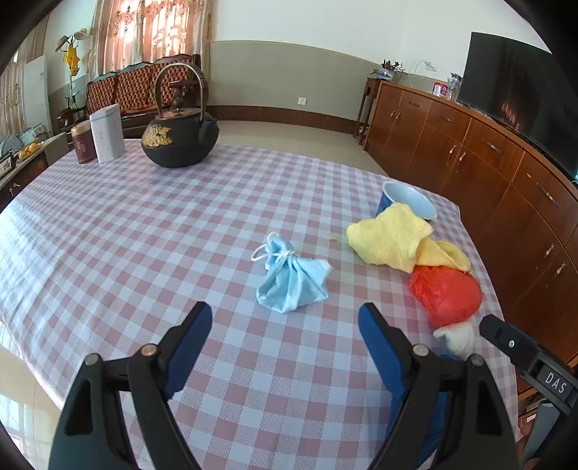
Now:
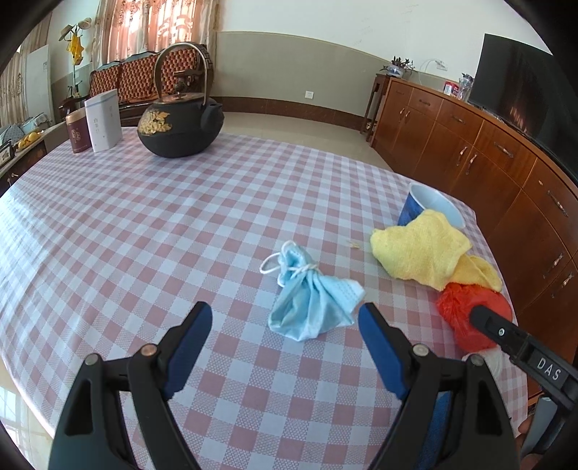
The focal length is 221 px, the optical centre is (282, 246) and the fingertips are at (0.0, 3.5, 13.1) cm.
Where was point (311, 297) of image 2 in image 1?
[291, 275]
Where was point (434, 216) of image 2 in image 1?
[399, 207]
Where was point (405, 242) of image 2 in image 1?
[373, 231]
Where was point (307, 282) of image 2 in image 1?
[288, 264]
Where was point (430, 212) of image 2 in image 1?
[396, 205]
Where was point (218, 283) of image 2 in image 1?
[216, 269]
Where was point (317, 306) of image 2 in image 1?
[295, 282]
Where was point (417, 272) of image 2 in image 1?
[387, 257]
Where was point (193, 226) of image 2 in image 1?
[195, 226]
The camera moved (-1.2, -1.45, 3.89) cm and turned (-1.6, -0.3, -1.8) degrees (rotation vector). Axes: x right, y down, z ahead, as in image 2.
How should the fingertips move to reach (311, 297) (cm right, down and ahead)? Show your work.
Same point in image 1: (291, 275)
Lens distortion: small
Without the rotation = (291, 275) rotated by (1.6, 0.3, 1.8) degrees = (291, 269)
Disparity in y = 269 - 297 = -28 px
Pixels from centre = 269 - 246 = 23 px
Depth = (focal length · move down - pixels from centre · move ahead) / disparity = (221 · (-1.45) - 23 · 3.89) / (-28) = (-320.45 - 89.47) / (-28) = -409.92 / (-28) = 14.6 cm
Right of the camera ≈ 2.0 cm
Down from the camera ≈ 3.5 cm
Offset = (right, down, depth) - fingertips = (2.0, 3.5, 14.6) - (0.0, 3.5, 13.1) = (2.0, 0.0, 1.5) cm
Would closing now pinch that exact spot? maybe
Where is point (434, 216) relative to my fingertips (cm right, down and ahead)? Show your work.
Same point in image 1: (399, 207)
Lens distortion: too large to triangulate
Depth ≈ 15.6 cm
Right of the camera ≈ 13.1 cm
Down from the camera ≈ -2.6 cm
Offset = (right, down, depth) - fingertips = (13.1, -2.6, 15.6) - (0.0, 3.5, 13.1) = (13.1, -6.1, 2.5) cm
Would closing now pinch that exact spot? no
